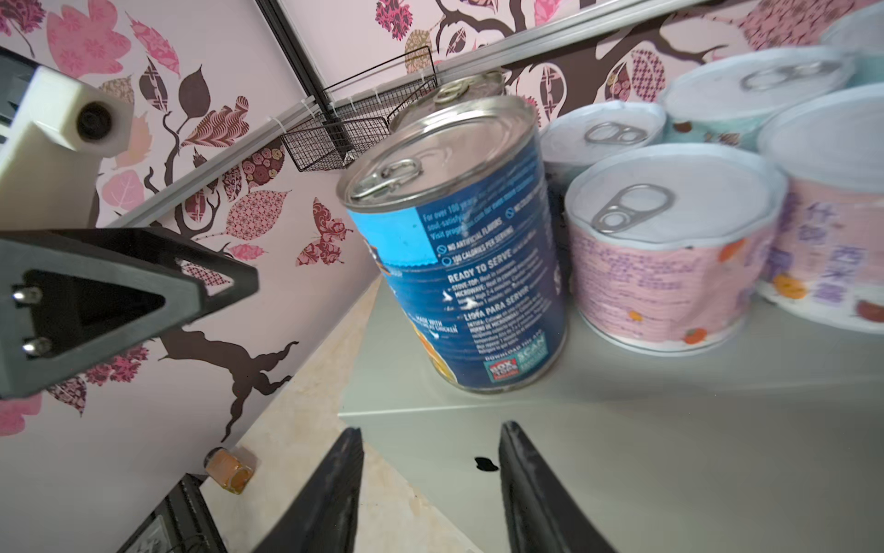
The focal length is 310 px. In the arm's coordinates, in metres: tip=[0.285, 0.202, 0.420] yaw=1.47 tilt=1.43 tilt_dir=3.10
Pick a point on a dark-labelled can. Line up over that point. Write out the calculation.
Dark-labelled can: pixel (483, 85)
Spot straight below the gripper: (426, 438)
Error right in the picture ≈ 0.057 m
Error up in the picture ≈ 0.161 m
Picture right, in the arm's axes = (cos(yaw), sin(yaw)) = (cos(1.47), sin(1.47)) = (0.101, 0.995)
Picture up, in the arm's axes = (-sin(yaw), cos(yaw)) = (-0.995, 0.101)
Move = error right * picture right + error up * picture up = 0.057 * (0.101, 0.995) + 0.161 * (-0.995, 0.101) = (-0.154, 0.073) m
New position = tip + move = (0.285, 0.202) + (-0.154, 0.073) = (0.131, 0.275) m
Distance to move = sqrt((-0.154)^2 + 0.073^2) = 0.170 m
Lined up before the move (within 0.02 m)? 0.170 >= 0.02, so no
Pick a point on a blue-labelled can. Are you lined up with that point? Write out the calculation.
Blue-labelled can: pixel (443, 194)
Spot straight below the gripper: (426, 438)
Error right in the picture ≈ 0.026 m
Error up in the picture ≈ 0.046 m
Picture right, in the arm's axes = (cos(yaw), sin(yaw)) = (cos(1.47), sin(1.47)) = (0.101, 0.995)
Picture up, in the arm's axes = (-sin(yaw), cos(yaw)) = (-0.995, 0.101)
Move = error right * picture right + error up * picture up = 0.026 * (0.101, 0.995) + 0.046 * (-0.995, 0.101) = (-0.043, 0.031) m
New position = tip + move = (0.285, 0.202) + (-0.043, 0.031) = (0.242, 0.233) m
Distance to move = sqrt((-0.043)^2 + 0.031^2) = 0.053 m
Lined up (within 0.02 m)? 0.053 >= 0.02, so no
